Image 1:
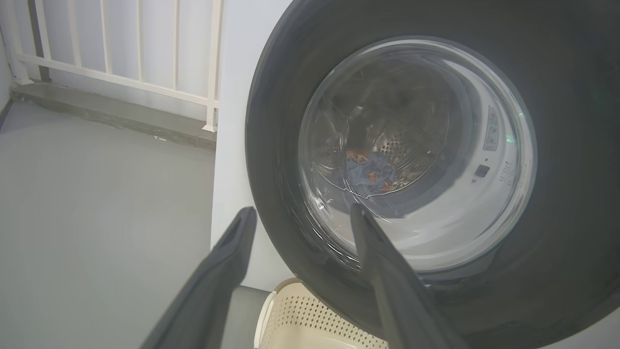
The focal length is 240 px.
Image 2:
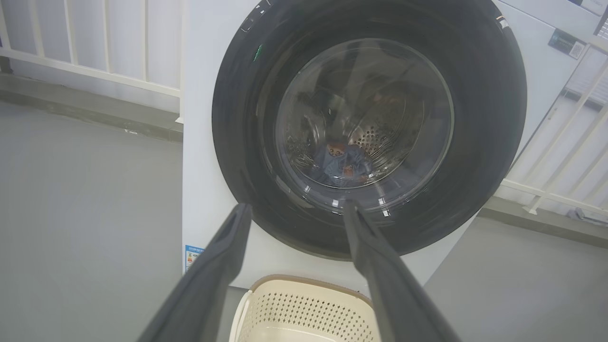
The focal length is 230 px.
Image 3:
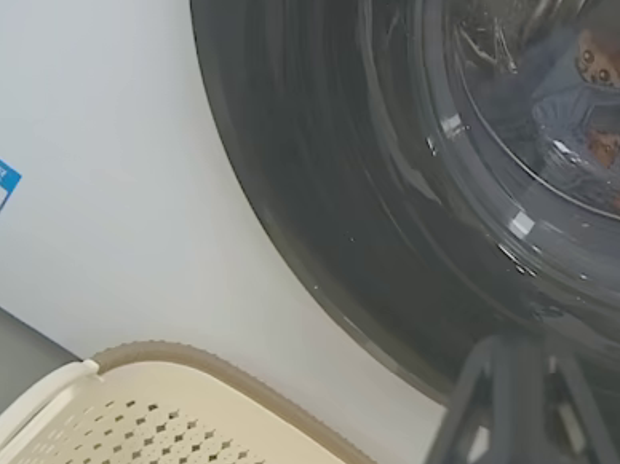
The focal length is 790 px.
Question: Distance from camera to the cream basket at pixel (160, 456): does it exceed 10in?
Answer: yes

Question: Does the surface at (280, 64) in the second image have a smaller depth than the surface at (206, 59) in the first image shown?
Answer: yes

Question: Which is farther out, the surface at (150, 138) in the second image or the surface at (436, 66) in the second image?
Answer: the surface at (150, 138) in the second image

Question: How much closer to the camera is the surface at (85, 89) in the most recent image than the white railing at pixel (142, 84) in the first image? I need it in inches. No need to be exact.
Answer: 24in

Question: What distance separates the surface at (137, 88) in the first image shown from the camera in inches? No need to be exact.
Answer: approx. 43in

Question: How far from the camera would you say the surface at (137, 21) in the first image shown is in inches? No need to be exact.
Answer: approx. 37in

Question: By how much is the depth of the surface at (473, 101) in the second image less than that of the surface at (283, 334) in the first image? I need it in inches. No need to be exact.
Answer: 7in

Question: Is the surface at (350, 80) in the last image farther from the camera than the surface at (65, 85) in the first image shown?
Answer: no

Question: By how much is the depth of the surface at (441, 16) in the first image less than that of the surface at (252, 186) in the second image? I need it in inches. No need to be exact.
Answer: 4in

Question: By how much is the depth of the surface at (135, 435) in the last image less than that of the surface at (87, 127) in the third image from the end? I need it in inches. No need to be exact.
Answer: 23in

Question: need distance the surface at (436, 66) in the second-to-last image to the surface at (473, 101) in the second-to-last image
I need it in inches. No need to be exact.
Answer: approx. 3in

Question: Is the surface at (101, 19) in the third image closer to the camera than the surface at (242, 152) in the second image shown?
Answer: no

